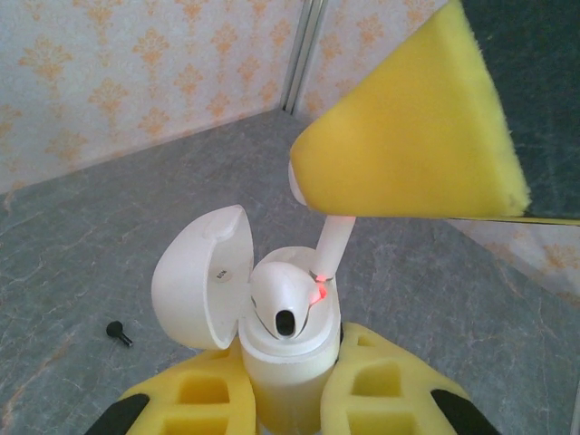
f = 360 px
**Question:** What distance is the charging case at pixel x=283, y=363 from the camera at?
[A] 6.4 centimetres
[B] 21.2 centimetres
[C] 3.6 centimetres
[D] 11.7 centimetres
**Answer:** [A]

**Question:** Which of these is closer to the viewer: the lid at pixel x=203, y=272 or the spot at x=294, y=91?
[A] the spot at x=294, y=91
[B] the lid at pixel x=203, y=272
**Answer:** [B]

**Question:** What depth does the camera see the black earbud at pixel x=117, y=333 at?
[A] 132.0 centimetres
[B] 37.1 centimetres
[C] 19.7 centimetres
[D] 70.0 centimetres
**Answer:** [B]

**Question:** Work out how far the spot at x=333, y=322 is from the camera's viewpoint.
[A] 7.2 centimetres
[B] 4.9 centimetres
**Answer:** [A]

